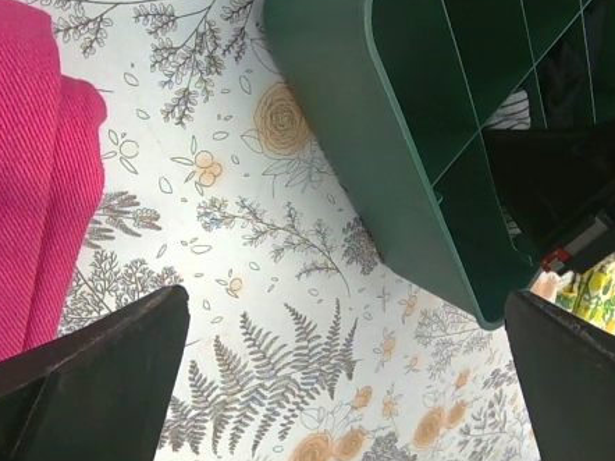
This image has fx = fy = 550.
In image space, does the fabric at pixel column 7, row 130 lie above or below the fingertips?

above

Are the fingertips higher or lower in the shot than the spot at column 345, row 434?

higher

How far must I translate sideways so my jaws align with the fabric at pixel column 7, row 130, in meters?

0.103m to the left

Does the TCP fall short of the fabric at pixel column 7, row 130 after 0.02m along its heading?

yes

